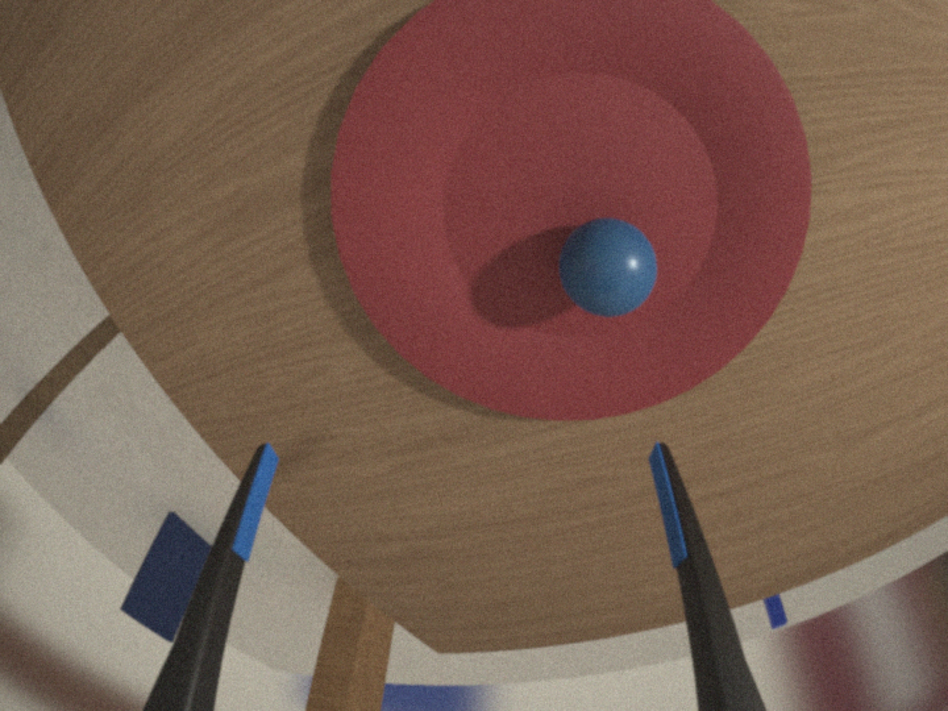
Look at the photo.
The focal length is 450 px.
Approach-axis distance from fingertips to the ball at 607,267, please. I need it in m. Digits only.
0.065

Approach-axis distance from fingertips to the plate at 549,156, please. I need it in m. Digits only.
0.107

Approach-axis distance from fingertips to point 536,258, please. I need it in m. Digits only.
0.101

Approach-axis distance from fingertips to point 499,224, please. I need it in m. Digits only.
0.104

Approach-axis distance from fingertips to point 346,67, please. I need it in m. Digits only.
0.120

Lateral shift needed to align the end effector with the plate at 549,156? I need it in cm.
right 3.3

